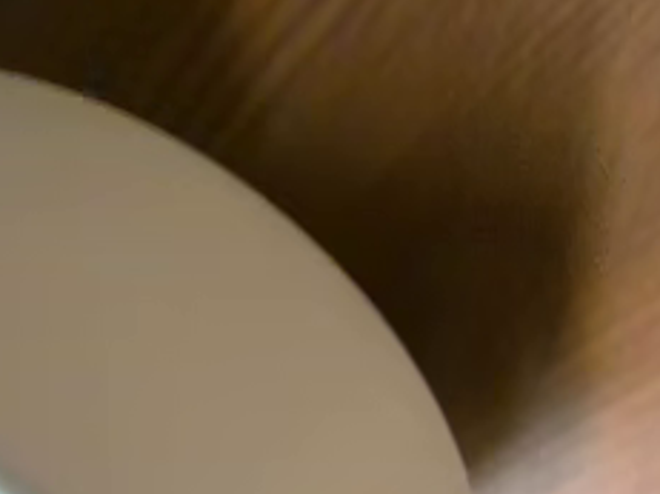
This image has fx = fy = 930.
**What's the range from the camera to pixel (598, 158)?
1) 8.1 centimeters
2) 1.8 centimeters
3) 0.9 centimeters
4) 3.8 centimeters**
1

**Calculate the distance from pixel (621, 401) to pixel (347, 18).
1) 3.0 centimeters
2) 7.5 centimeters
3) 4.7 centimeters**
3

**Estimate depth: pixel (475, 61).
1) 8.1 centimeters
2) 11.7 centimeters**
1

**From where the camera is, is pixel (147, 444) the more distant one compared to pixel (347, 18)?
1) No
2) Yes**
1

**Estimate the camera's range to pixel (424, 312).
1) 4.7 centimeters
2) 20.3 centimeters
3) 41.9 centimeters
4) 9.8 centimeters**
4

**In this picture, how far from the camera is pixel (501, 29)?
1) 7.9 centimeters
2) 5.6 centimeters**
1

